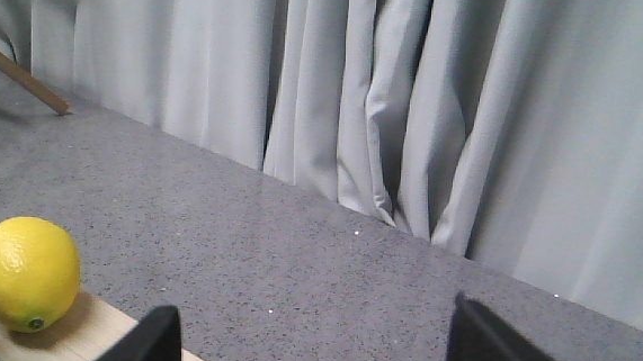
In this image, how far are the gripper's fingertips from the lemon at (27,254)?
Roughly 30.2 centimetres.
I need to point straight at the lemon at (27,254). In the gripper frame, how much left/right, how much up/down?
18.5 centimetres left; 9.0 centimetres down.
